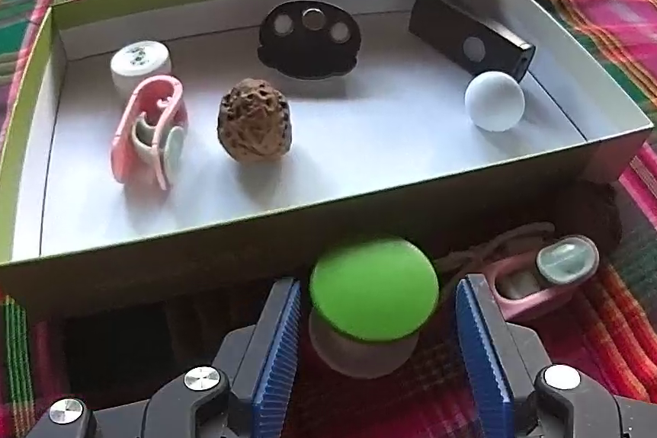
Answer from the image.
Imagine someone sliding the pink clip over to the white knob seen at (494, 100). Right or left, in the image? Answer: right
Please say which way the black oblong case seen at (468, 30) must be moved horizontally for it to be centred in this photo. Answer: left
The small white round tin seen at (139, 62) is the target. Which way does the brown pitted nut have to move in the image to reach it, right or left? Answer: left
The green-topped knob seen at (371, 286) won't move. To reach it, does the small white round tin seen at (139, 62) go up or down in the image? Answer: down
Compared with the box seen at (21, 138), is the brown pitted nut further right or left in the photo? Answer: right
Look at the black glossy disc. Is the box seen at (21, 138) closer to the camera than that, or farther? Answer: closer
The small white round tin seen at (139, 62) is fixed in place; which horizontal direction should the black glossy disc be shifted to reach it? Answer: left
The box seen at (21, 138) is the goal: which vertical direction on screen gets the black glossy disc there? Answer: down
